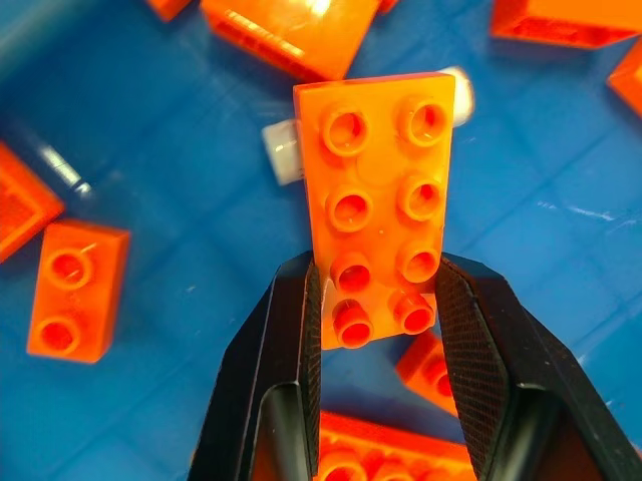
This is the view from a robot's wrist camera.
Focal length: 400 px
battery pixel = Not in the image
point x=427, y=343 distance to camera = 11 cm
